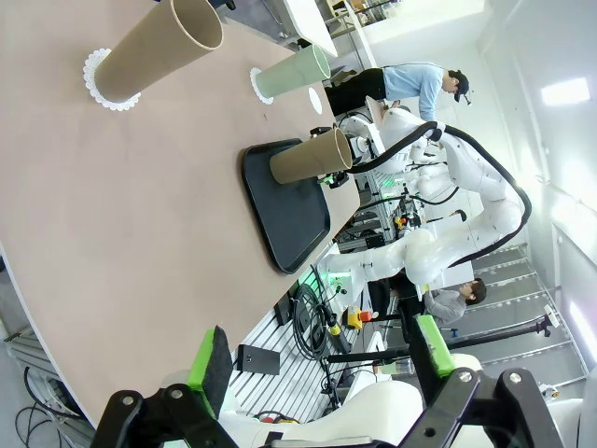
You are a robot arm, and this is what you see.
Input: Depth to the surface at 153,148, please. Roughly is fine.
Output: 42 cm.
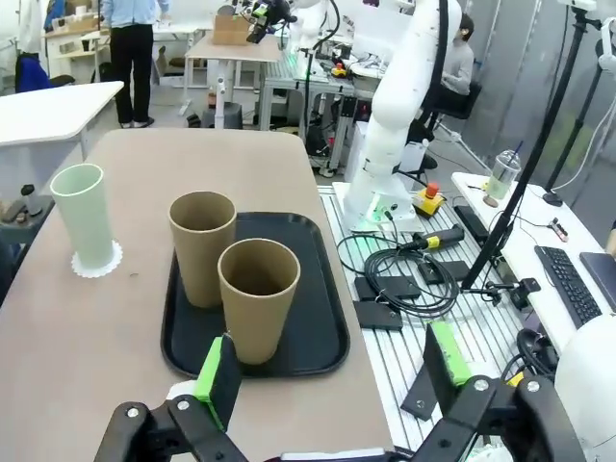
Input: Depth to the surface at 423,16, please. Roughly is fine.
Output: 65 cm.
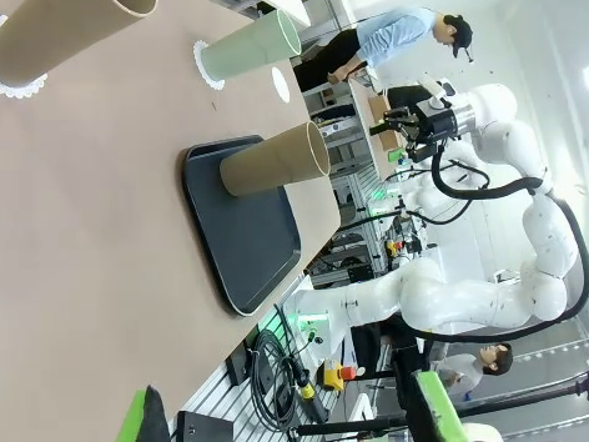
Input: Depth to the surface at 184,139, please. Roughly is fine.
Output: 63 cm.
